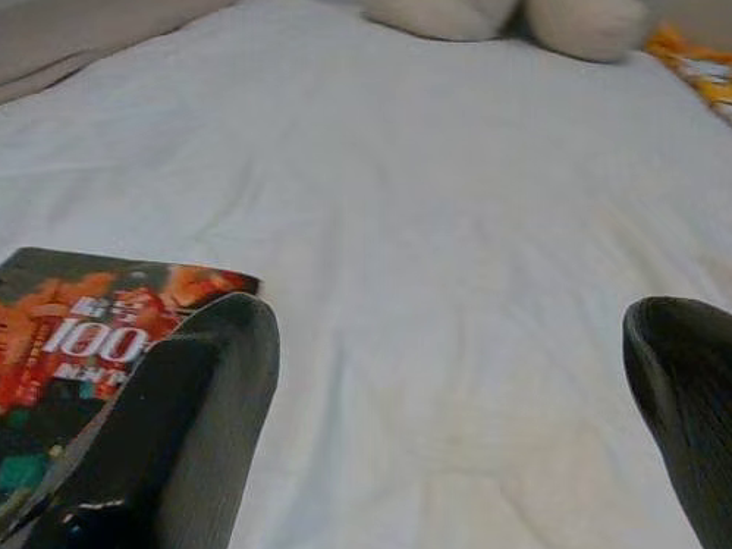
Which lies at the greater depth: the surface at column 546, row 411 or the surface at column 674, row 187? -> The surface at column 674, row 187 is further.
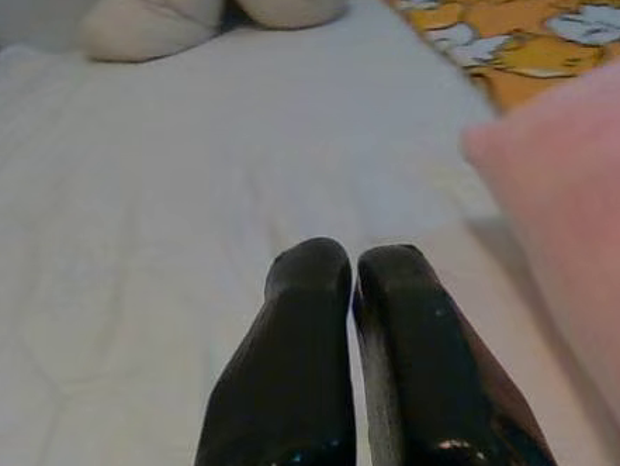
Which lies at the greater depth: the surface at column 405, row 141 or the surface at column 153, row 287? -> The surface at column 405, row 141 is further.
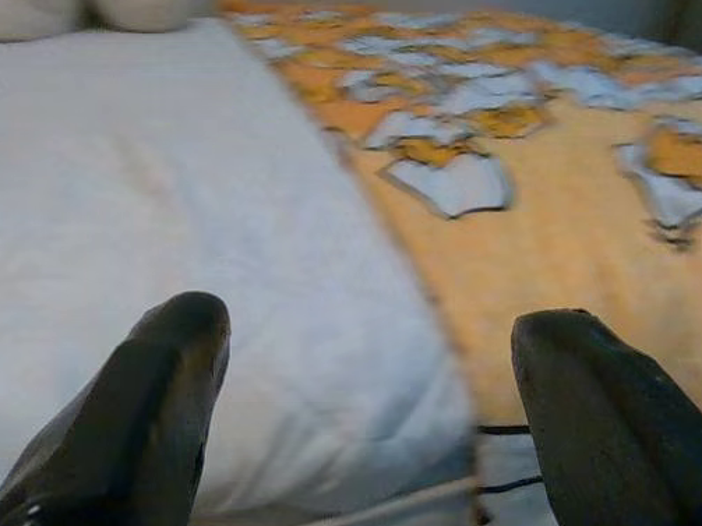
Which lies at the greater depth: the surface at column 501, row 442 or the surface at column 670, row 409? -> The surface at column 501, row 442 is further.
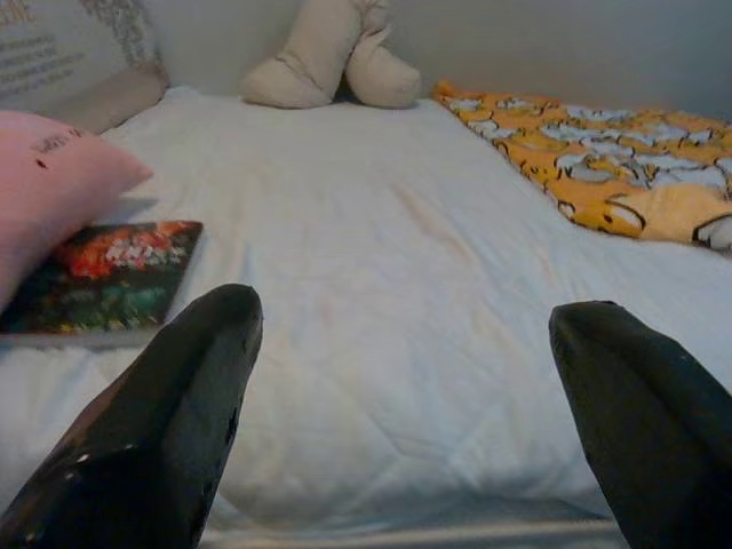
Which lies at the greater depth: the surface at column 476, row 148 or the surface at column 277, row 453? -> The surface at column 476, row 148 is further.
